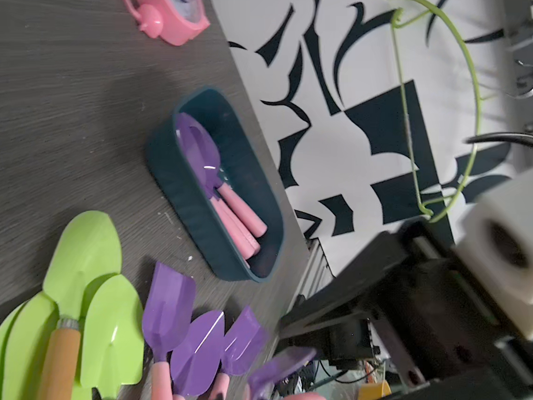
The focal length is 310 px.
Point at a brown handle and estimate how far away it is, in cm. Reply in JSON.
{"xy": [59, 366], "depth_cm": 22.5}
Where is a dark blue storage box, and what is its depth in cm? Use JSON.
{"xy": [231, 143], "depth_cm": 47.6}
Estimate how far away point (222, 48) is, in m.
0.62
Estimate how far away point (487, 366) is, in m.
0.14
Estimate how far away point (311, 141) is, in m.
0.73
